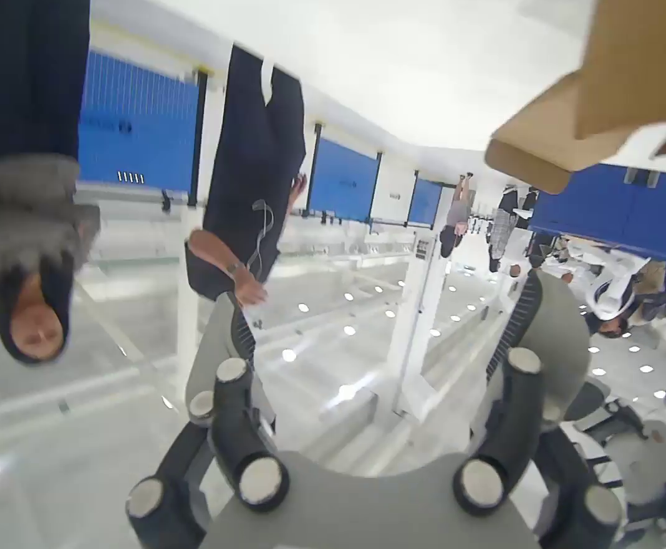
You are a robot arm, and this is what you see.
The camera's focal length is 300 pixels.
the surface at <171, 387> depth value (cm) ... 404
deeper of the surface at <69, 490> and the surface at <442, 19> ... surface at <69, 490>
the surface at <228, 372> vs the surface at <353, 174> nearer ... surface at <228, 372>
camera range to the surface at <526, 400> (cm) ... 7
sensor-to-surface at <135, 106> distance (cm) ... 250
Distance (the surface at <442, 19>, the surface at <135, 106>) (cm) ... 304
the surface at <69, 490> / the surface at <526, 400> distance (cm) ... 473
the surface at <171, 387> to the surface at <353, 174> straight line (cm) ... 390
